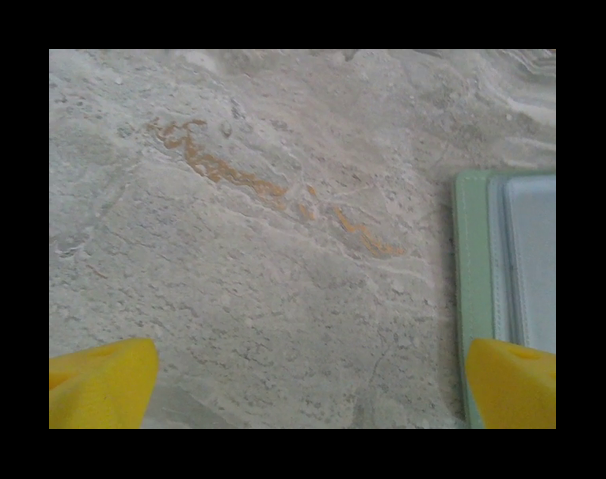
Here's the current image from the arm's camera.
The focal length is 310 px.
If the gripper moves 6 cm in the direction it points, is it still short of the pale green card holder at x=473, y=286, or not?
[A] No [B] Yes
A
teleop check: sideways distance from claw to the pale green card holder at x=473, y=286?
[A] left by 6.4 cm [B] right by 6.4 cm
B
